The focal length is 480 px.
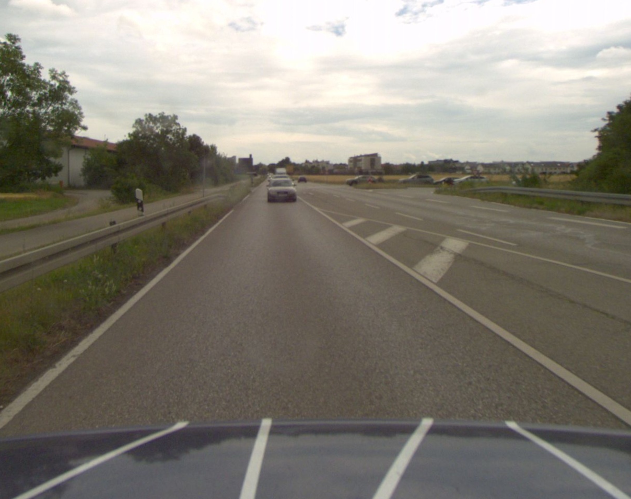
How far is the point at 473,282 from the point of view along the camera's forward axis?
7.50 metres

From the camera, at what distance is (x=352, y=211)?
2118cm

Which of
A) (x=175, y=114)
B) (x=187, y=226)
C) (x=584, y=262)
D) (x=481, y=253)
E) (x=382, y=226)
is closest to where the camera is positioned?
(x=584, y=262)

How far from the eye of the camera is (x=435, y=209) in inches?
841

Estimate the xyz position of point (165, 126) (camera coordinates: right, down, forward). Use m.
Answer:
(-15.71, -12.63, 46.42)

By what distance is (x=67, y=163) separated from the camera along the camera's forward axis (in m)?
60.7

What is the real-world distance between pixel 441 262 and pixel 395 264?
873 mm

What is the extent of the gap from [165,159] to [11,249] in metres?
37.7

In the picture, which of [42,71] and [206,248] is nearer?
[206,248]

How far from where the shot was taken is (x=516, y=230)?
1376 centimetres

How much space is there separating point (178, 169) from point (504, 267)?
42.8 m

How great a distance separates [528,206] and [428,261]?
13.7 meters

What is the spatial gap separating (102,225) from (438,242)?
12715 millimetres

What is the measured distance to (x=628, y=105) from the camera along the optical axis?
111ft

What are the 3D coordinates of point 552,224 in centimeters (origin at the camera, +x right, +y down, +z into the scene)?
(696, -84, 1510)

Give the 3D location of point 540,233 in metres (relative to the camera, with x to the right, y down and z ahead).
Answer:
(5.76, -0.51, 13.15)

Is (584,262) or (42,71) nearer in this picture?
(584,262)

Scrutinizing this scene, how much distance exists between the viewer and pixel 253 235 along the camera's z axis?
13301 millimetres

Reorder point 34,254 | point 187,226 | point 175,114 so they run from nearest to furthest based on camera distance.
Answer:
point 34,254, point 187,226, point 175,114

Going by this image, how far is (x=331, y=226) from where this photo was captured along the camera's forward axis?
614 inches

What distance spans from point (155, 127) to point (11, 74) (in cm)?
3599

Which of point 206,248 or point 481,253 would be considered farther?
point 206,248

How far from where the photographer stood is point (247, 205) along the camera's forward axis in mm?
26625
